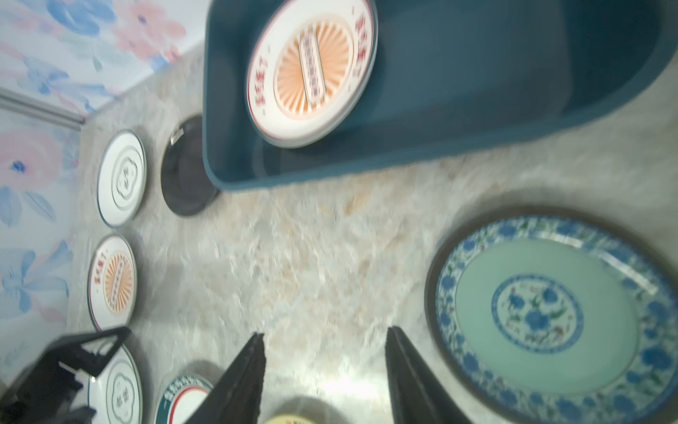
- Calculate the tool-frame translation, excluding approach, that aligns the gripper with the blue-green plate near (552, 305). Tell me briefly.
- Move 0.175 metres to the right and 0.054 metres down.
